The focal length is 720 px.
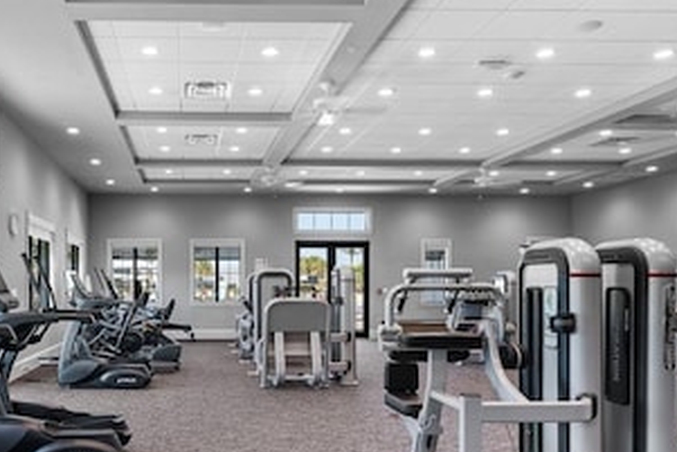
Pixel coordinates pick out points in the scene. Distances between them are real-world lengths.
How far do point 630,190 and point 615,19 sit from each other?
9395mm

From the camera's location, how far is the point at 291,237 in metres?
15.8

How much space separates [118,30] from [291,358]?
4708mm

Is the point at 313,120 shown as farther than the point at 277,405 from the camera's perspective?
Yes

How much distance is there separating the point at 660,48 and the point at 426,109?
8.60 ft

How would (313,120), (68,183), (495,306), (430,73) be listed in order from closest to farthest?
(495,306), (430,73), (313,120), (68,183)

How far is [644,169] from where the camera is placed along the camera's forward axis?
13769 millimetres

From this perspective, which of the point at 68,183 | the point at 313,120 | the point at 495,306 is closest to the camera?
the point at 495,306

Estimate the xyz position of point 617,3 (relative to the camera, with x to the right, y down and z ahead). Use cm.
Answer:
(203, -163, 620)

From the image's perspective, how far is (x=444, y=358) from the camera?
11.9 ft

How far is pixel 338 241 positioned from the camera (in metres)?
16.0

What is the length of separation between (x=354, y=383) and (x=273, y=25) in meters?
4.09

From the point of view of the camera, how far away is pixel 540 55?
7.39m

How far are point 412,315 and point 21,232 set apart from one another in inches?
361

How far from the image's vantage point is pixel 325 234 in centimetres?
1607

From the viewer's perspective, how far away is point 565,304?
3.62m

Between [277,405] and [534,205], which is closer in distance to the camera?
[277,405]

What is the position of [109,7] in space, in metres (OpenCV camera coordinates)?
(-1.70, -1.60, 5.34)

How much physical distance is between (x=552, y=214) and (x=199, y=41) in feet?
40.1

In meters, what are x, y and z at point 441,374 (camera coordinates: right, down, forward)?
(0.49, 0.74, 3.64)

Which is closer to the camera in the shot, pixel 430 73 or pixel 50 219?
pixel 430 73

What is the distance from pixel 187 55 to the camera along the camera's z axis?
6.84m

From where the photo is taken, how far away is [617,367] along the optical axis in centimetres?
380
